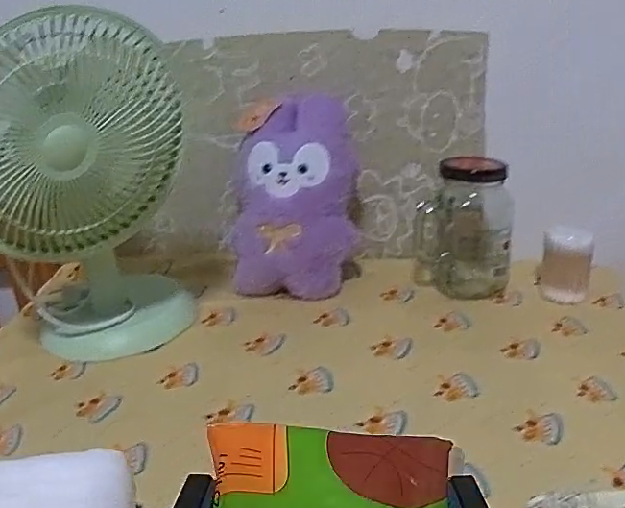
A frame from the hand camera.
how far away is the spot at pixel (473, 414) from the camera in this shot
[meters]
0.420m
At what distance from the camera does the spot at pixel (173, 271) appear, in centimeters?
71.7cm
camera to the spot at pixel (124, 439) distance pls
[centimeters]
41.6cm
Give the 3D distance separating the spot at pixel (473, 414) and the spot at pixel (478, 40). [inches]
16.9in
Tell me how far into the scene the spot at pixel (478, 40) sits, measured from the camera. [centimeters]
63.3cm
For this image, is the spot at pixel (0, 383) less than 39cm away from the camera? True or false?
false
